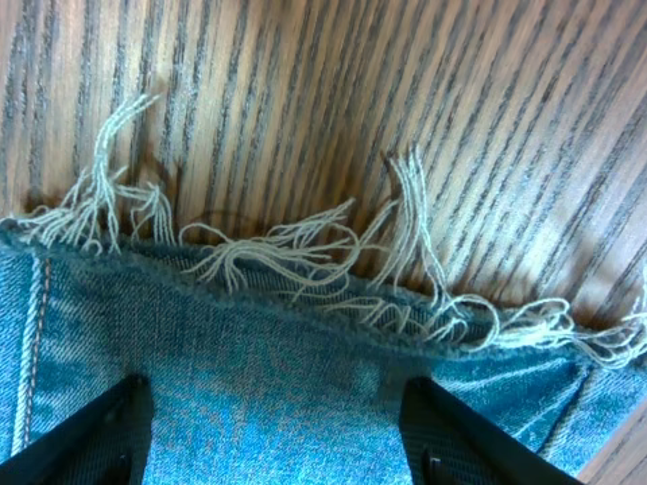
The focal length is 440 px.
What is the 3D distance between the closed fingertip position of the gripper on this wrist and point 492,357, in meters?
0.047

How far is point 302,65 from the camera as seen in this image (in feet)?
0.228

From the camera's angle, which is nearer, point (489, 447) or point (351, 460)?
point (489, 447)

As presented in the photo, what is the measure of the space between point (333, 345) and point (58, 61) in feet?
0.233

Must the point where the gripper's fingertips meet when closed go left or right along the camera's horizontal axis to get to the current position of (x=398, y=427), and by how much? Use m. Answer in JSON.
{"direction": "right", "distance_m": 0.027}

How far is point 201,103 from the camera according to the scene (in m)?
0.070

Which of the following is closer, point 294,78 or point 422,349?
point 294,78

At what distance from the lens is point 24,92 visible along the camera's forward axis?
66mm

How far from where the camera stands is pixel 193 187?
76 mm

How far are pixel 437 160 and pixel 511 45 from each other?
0.068 ft

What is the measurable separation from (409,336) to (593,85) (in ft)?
0.179

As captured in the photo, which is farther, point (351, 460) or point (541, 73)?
point (351, 460)

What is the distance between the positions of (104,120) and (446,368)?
3.21 inches

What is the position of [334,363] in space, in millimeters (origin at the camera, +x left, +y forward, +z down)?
(-2, 92, 25)

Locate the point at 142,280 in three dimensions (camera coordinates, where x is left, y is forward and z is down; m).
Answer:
(0.035, 0.080, 0.007)

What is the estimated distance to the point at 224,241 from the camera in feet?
0.266

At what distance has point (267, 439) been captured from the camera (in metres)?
0.099

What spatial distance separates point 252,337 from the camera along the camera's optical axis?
0.287 ft

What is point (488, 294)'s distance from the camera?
92 millimetres

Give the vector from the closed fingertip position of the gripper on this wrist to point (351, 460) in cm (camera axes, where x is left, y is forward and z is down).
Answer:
(-1.7, 1.0, 1.7)

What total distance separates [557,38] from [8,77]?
0.088 metres

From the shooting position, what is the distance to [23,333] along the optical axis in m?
0.081

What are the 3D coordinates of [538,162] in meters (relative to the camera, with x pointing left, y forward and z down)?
(-0.037, 0.081, -0.014)

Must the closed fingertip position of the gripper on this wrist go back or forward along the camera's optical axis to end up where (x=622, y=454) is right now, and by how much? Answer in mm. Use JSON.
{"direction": "forward", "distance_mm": 22}
